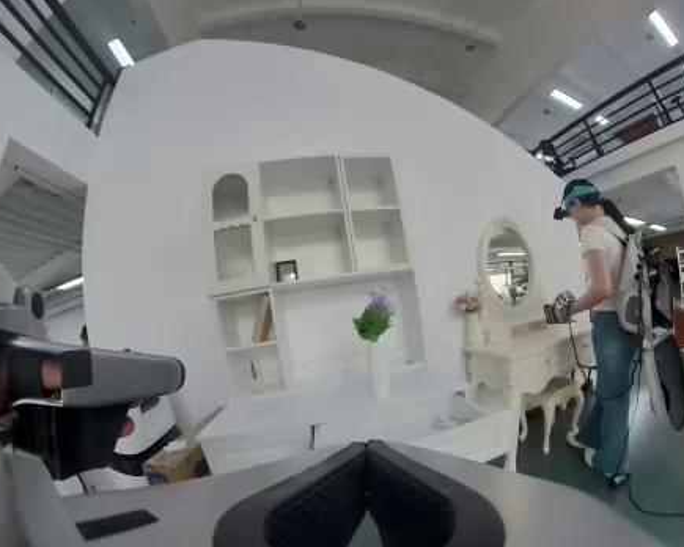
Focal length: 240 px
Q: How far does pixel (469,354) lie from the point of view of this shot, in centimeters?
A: 133.5 cm
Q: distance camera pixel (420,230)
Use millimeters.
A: 1451 mm
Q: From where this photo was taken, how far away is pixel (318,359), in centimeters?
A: 124.5 cm
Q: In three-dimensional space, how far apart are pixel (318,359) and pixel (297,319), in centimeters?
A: 24.3 cm
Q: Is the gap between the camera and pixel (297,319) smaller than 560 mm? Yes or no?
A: no
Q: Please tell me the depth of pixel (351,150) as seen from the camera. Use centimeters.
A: 148.8 cm
